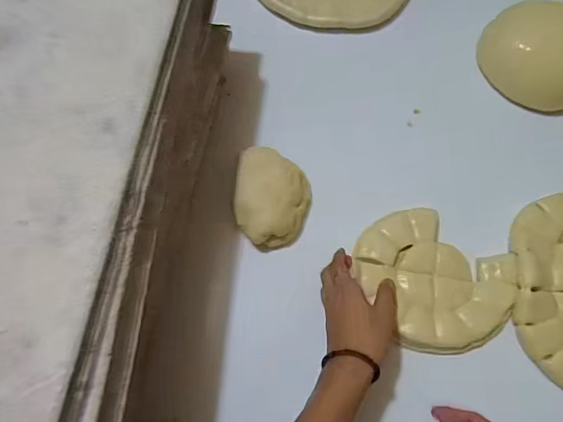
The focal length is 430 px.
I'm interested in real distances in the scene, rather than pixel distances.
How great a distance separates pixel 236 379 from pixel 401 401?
28.0 centimetres

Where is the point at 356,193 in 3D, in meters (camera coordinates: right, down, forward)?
(0.144, -0.035, 0.824)

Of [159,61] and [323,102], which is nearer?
[159,61]

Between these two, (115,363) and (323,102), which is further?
(323,102)

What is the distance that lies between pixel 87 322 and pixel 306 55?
63.5cm

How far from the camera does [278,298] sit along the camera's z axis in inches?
30.18

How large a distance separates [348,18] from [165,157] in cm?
47.8

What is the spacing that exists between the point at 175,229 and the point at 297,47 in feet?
1.506

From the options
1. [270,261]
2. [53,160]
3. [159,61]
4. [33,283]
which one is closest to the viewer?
[33,283]

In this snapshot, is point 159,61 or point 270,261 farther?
point 270,261

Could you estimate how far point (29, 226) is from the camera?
1.118ft

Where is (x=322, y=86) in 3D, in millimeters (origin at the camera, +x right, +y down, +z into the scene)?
(77, -237, 807)

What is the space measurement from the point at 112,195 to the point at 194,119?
7.40 inches

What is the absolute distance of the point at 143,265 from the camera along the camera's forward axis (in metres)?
0.368

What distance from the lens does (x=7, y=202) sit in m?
0.348

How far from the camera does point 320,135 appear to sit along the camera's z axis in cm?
81.7

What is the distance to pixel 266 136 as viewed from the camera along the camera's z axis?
2.587ft

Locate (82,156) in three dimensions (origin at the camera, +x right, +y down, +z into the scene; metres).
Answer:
(-0.170, -0.047, 0.359)

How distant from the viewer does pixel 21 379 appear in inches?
12.20

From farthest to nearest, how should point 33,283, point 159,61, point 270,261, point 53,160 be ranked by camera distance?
point 270,261 > point 159,61 > point 53,160 > point 33,283

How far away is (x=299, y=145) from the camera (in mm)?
811

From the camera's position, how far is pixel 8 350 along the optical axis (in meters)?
0.317

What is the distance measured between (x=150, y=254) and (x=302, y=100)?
0.520 m
